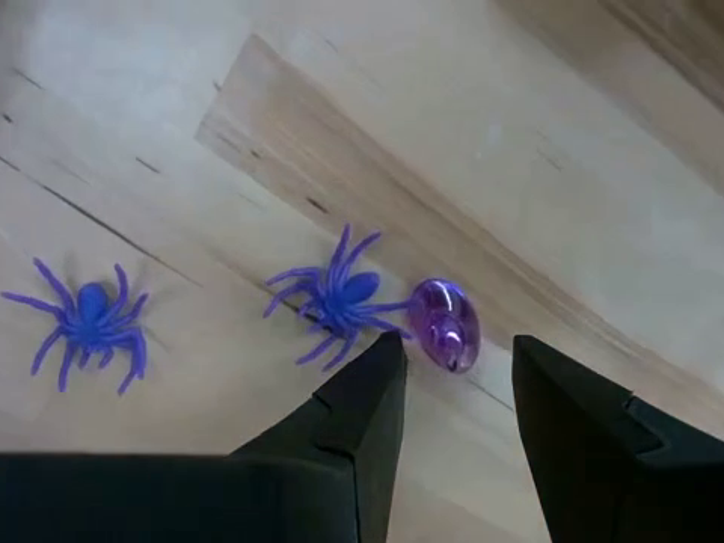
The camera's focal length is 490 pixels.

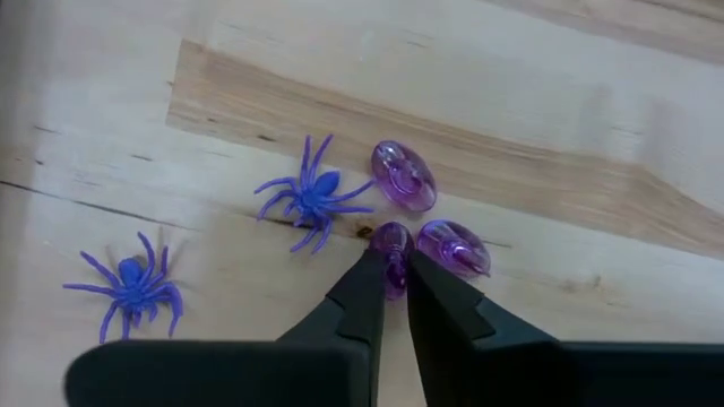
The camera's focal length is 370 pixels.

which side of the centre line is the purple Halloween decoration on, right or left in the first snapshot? Left
